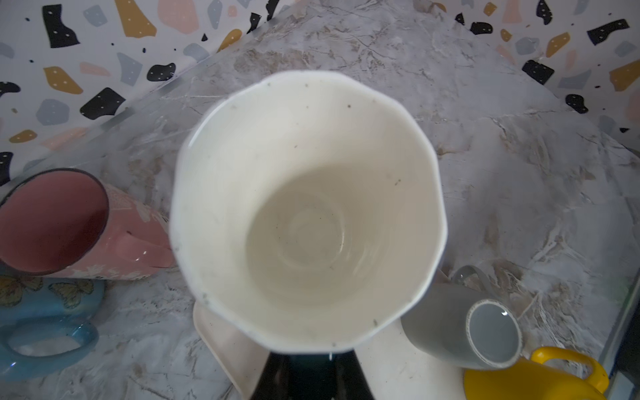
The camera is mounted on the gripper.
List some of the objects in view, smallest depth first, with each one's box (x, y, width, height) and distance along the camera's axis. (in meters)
gray mug: [401, 265, 121, 105]; 0.209 m
white tray: [193, 303, 273, 97]; 0.278 m

